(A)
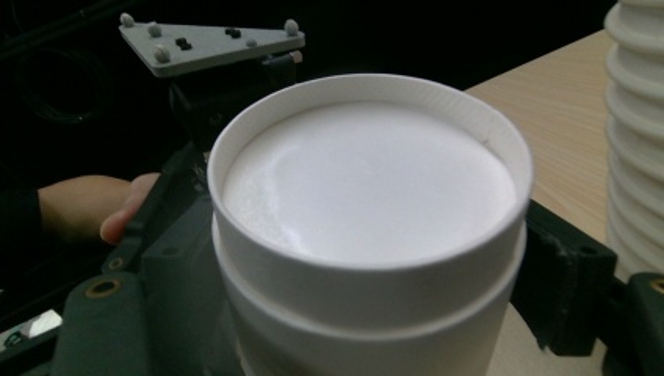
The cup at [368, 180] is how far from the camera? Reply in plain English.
2.8 in or so.
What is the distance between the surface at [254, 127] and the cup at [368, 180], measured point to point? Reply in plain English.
Roughly 1.2 in.
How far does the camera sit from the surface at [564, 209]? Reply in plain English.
Roughly 9.5 in from the viewpoint.
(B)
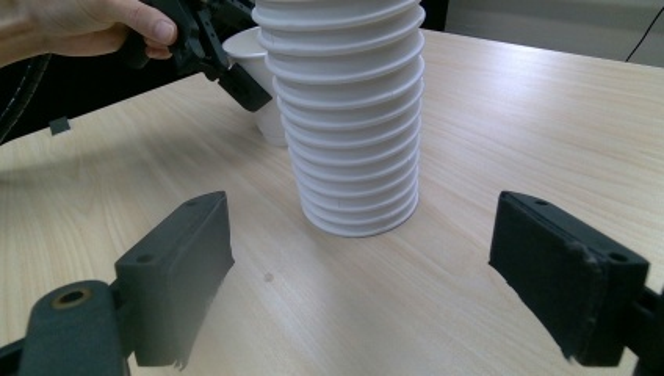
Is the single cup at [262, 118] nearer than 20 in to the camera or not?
yes
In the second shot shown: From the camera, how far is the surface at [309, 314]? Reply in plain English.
Roughly 7.4 in.
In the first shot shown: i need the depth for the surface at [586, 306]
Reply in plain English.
It's about 2.6 in away.
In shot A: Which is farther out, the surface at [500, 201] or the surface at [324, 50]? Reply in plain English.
The surface at [324, 50].
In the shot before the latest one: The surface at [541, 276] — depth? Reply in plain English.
I'd say 2.9 in.
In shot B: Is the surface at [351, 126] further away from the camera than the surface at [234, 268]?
no
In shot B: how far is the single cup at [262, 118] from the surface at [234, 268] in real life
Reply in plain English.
Estimated: 5.8 in.
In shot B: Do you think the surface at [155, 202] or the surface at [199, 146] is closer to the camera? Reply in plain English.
The surface at [155, 202].
